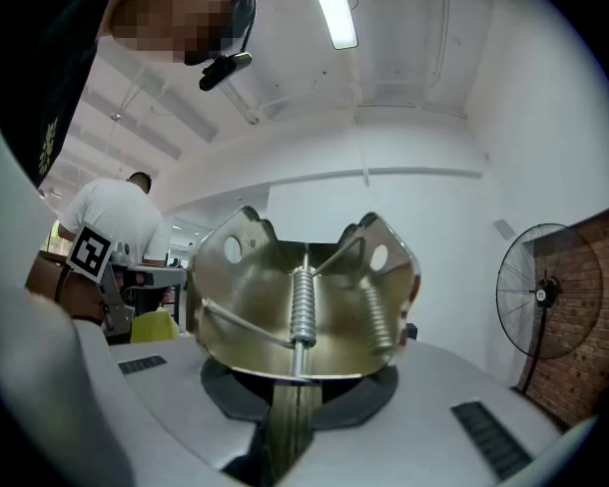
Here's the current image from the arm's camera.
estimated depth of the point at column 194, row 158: 2.59m.
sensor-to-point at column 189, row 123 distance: 1.85m.
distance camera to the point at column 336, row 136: 1.45m.
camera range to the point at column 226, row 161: 2.05m.
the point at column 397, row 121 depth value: 1.23m.
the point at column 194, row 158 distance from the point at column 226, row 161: 1.41m.
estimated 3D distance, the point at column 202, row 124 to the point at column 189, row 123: 0.28m.
